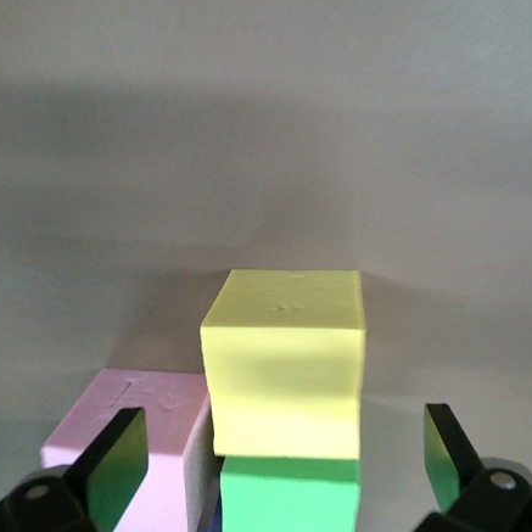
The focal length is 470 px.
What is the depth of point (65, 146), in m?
0.216
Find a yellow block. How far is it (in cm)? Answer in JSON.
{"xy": [285, 360], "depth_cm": 17.1}
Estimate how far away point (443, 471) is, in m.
0.124
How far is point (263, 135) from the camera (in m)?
0.211
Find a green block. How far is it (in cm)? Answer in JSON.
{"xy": [290, 488], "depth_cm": 18.7}
